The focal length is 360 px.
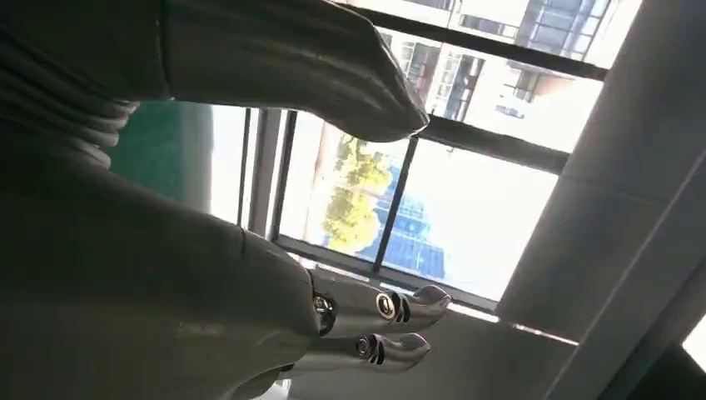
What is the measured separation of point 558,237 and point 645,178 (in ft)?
2.13

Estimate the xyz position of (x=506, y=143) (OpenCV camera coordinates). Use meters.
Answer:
(1.094, -0.423, 2.584)

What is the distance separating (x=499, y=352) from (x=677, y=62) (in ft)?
7.76

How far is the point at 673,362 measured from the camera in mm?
2436

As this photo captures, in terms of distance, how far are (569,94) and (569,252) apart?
1123 millimetres

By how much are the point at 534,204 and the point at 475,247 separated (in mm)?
557

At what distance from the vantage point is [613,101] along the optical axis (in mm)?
2232

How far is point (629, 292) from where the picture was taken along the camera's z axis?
255.9 centimetres

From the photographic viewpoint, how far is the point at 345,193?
3031 mm

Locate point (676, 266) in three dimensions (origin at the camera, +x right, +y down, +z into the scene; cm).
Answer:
(219.3, 43.4, 243.0)

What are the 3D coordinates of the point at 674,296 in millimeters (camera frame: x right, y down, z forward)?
(2235, 654, 2489)

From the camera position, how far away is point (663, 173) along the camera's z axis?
2.29 meters

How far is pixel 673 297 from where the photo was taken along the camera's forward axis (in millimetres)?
2495

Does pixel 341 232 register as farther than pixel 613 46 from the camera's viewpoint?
Yes

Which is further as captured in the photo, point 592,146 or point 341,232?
point 341,232

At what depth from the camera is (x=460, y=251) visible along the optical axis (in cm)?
297.3

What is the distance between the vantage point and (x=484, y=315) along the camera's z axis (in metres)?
2.93

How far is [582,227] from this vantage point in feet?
8.31

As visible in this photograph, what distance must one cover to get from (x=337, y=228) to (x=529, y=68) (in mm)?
1896

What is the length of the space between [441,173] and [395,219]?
0.54 metres
